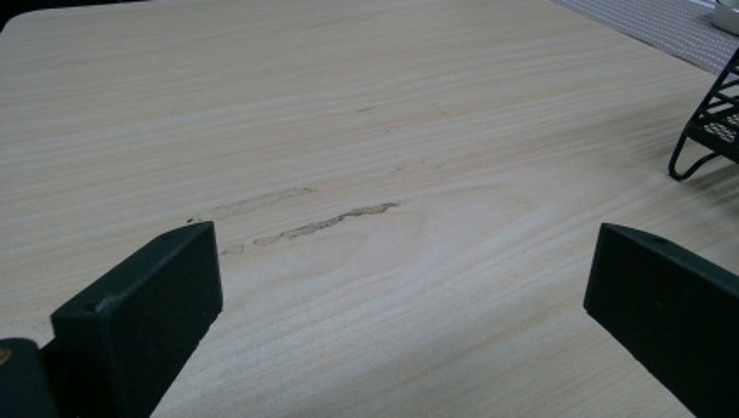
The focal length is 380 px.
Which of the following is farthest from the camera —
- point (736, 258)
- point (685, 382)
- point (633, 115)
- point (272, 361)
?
point (633, 115)

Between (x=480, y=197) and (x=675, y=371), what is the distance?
0.413 ft

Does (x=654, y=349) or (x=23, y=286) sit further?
(x=23, y=286)

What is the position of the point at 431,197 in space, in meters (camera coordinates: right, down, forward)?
(0.031, -0.005, 0.184)

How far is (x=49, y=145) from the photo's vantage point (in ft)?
0.669

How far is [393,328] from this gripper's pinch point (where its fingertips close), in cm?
4.4

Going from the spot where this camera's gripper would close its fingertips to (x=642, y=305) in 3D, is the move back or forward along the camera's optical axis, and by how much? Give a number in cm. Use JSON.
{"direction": "back", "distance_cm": 4.3}

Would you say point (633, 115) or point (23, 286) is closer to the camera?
point (23, 286)

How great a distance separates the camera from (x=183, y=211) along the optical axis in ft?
0.568

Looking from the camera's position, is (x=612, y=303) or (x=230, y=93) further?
(x=230, y=93)

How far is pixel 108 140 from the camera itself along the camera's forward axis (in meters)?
0.209

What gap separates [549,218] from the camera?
0.177 m

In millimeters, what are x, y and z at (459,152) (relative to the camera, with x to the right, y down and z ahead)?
(51, -31, 210)

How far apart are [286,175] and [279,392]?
0.106m

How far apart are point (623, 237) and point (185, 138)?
8.30 inches

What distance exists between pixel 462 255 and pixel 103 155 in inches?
7.52

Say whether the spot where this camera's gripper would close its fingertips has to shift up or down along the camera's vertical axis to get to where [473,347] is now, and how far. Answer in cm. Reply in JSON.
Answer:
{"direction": "down", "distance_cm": 4.2}

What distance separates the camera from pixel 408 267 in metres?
0.155

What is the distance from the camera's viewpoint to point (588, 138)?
8.76 inches

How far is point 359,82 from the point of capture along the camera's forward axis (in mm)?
262

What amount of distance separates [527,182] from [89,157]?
230 mm

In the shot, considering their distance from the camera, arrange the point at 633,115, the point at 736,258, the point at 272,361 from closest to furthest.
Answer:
the point at 272,361 < the point at 736,258 < the point at 633,115

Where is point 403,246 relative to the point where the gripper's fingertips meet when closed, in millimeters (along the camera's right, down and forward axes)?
(5, 10, 50)

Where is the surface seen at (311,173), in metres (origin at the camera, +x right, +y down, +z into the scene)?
(-0.029, -0.018, 0.194)

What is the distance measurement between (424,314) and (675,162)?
6.54 inches

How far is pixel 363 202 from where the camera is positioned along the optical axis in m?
0.181

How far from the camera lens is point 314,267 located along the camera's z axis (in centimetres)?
15.4
